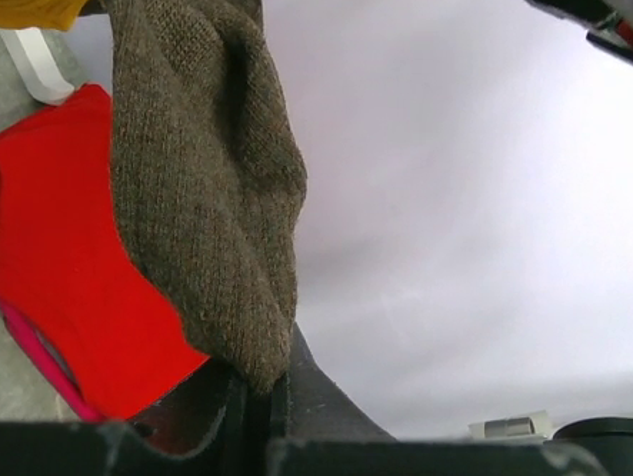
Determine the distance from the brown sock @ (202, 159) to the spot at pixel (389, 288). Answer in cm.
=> 57.3
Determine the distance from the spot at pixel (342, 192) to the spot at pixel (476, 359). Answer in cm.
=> 27.9
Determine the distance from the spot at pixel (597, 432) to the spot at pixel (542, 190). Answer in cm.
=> 27.4
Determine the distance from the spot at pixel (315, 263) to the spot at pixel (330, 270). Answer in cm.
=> 2.1
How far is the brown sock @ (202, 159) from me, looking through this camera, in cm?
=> 11.0
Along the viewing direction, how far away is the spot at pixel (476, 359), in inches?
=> 27.5
